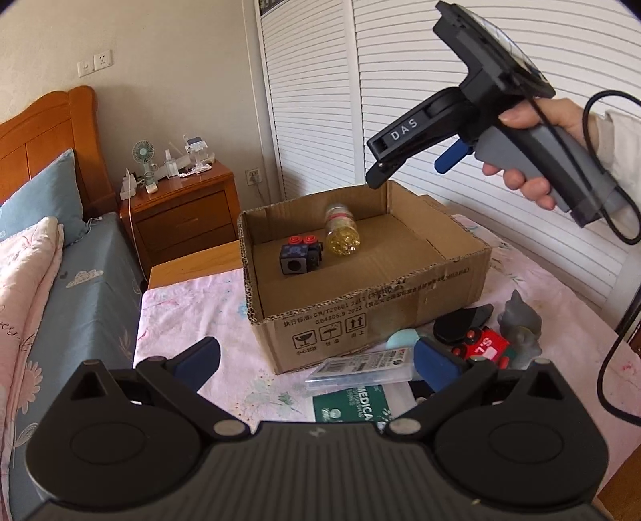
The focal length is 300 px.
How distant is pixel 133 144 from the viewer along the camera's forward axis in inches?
43.54

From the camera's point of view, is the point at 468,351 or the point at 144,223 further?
the point at 144,223

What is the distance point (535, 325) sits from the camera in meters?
0.235

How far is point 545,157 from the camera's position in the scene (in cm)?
14.8

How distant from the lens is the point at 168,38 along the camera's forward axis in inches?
37.03

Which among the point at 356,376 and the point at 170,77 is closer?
the point at 356,376

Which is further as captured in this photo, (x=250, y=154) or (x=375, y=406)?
(x=250, y=154)

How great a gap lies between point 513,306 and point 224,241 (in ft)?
3.715

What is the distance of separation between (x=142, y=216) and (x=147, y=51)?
2.671 ft

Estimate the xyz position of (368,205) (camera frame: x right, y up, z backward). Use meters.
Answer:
(0.087, 0.105, -0.481)

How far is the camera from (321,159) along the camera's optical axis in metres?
1.117

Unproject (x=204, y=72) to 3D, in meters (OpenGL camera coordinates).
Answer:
(-0.536, 0.942, -1.129)

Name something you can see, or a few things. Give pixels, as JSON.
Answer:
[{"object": "clear case", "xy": [360, 366]}]

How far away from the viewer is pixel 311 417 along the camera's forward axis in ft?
0.770

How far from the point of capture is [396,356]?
231 mm

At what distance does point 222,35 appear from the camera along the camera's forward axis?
1.068 m

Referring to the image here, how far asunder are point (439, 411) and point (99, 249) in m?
0.998

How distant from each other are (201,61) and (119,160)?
61.1cm
